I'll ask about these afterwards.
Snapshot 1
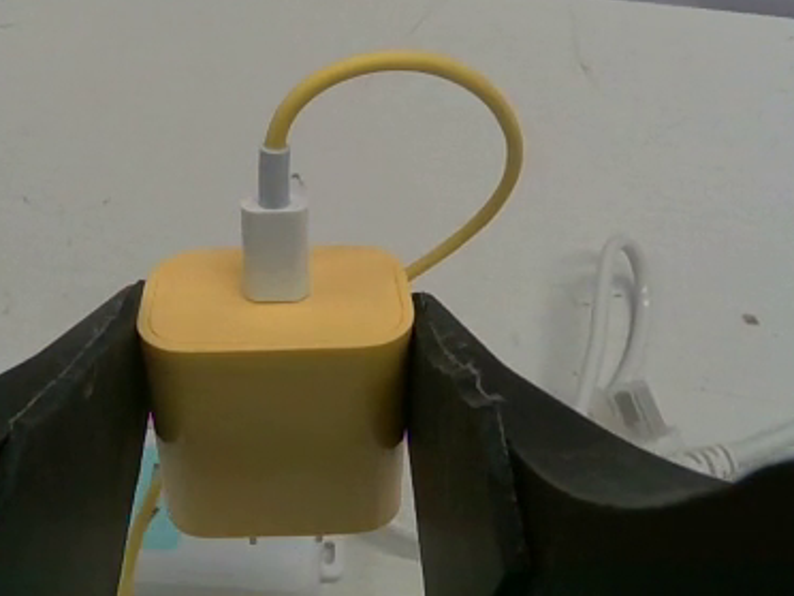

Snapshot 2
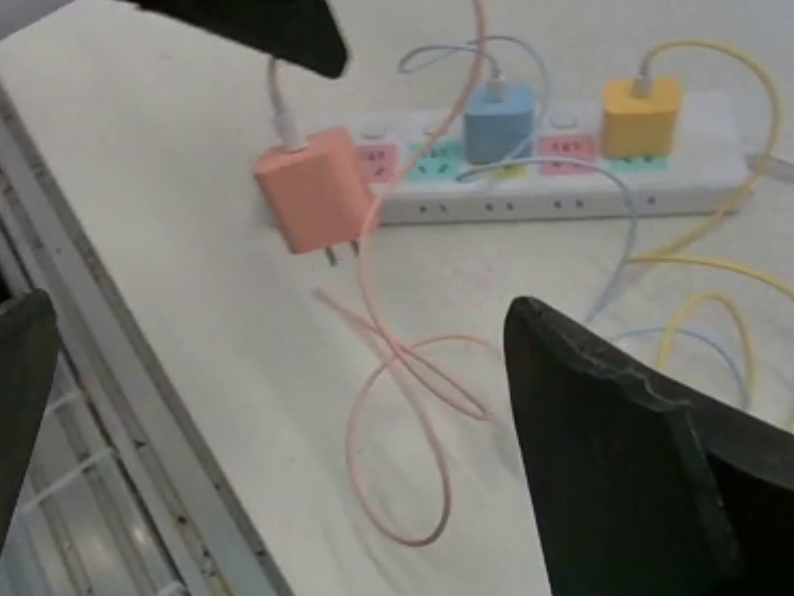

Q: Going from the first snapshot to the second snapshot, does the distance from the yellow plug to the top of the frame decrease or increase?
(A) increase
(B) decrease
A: B
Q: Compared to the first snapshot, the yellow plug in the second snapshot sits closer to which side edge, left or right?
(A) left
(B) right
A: B
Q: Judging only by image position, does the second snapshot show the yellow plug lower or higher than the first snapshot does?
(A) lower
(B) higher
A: B
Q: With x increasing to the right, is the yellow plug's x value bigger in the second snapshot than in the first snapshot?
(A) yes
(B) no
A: A
